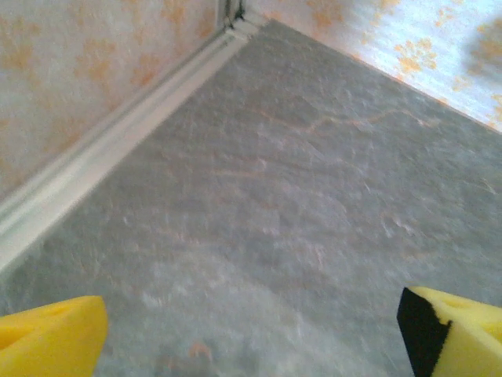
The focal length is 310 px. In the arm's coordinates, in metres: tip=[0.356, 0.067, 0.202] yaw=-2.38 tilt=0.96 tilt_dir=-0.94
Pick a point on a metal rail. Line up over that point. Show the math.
Metal rail: pixel (103, 157)
Where the gripper would land: (212, 336)
Gap right in the image ≈ -0.128 m
Gap up in the image ≈ 0.176 m
Image right, in the arm's axes = (cos(yaw), sin(yaw)) = (cos(-2.38), sin(-2.38)) = (-0.724, -0.690)
Image up, in the arm's axes = (-sin(yaw), cos(yaw)) = (0.690, -0.724)
Move = gap right * image right + gap up * image up = -0.128 * (-0.724, -0.690) + 0.176 * (0.690, -0.724) = (0.214, -0.039) m
Target = tip + move = (0.356, 0.067) + (0.214, -0.039) = (0.570, 0.028) m
Length of the move = sqrt(0.214^2 + (-0.039)^2) = 0.218 m
Lined up already (within 0.02 m)? 0.218 >= 0.02, so no
